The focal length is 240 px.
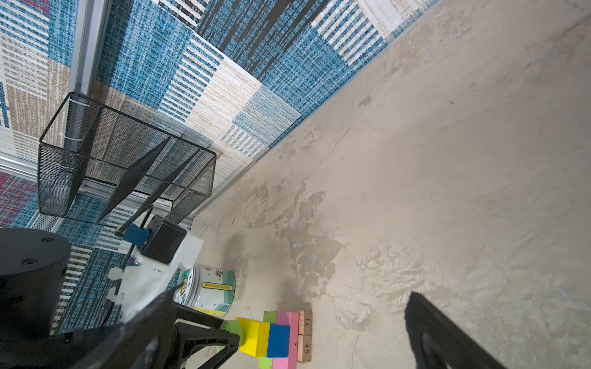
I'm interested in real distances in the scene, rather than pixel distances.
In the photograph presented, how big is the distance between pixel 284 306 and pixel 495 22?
422 millimetres

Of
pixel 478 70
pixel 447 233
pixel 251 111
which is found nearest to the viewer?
pixel 447 233

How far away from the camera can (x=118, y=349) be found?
66mm

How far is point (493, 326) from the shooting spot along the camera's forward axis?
18.3 centimetres

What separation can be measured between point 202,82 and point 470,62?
0.447m

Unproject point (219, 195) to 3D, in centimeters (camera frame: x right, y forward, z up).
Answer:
(-24.0, 74.2, -3.0)

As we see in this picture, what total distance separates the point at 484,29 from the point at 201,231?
30.22 inches

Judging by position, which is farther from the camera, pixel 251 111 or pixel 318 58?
pixel 251 111

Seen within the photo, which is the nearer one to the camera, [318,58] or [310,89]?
[318,58]

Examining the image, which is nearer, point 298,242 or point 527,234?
point 527,234

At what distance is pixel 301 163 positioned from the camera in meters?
0.451

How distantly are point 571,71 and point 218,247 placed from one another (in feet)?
2.086

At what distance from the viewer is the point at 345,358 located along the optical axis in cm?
26.0

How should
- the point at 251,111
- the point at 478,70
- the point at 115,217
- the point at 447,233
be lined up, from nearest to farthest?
the point at 447,233, the point at 478,70, the point at 251,111, the point at 115,217

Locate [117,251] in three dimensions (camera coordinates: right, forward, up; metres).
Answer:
(-0.563, 0.744, -0.197)

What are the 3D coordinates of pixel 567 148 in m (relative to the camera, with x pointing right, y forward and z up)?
(0.207, 0.183, 0.026)

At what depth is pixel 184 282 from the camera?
17.88 inches

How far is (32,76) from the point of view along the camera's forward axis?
448 mm

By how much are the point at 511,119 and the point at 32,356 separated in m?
0.405

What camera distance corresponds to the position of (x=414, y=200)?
0.852ft

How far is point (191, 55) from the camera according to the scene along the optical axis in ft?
1.408

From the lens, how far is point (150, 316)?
3.15 inches

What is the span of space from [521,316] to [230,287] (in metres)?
0.426
